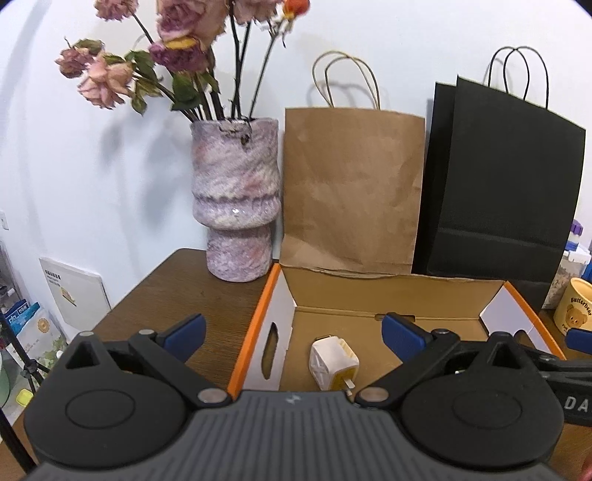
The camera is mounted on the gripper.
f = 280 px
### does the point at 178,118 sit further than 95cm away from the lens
no

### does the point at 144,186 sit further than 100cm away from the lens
no

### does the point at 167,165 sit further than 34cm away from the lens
yes

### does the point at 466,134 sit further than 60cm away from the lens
no

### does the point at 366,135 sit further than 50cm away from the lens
no

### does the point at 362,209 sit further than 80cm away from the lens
no

